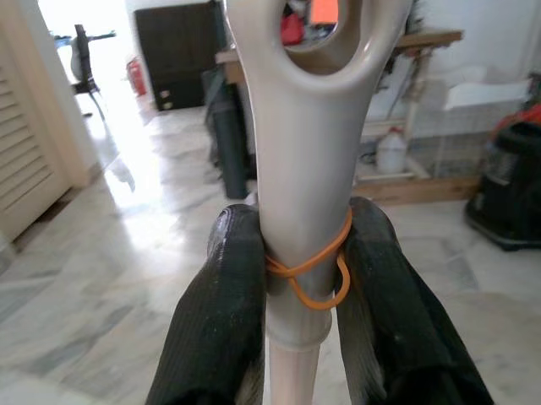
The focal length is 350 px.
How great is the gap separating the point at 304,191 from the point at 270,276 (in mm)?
25

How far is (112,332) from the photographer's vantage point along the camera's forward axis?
3.424 feet

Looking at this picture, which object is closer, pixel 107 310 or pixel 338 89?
pixel 338 89

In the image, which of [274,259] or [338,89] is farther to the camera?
[274,259]

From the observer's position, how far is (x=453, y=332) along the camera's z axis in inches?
2.62

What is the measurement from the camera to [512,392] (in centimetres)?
82.6

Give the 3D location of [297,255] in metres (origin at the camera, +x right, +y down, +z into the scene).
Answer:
(0.006, 0.012, 0.077)

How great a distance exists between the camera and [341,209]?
7.4 cm

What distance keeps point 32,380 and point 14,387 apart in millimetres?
40

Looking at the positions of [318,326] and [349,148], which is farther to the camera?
[318,326]

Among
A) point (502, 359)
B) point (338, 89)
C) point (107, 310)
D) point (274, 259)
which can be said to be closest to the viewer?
point (338, 89)

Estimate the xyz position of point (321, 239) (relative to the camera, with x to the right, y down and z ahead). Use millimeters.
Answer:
(11, 8, 75)

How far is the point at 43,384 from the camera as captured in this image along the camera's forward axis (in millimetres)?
923

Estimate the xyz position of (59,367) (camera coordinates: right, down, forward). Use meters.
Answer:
(-0.597, 0.468, 0.960)

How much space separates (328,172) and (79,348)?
118.7 cm

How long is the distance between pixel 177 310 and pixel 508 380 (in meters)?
1.07

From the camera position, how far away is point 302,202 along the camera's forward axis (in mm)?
70

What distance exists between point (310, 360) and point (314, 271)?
54mm

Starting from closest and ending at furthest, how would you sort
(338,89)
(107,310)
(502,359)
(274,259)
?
(338,89) < (274,259) < (502,359) < (107,310)

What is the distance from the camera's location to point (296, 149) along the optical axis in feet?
0.21

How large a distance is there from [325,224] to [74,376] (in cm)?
112.6

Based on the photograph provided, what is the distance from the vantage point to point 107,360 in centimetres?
96.5

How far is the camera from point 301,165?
0.07 meters
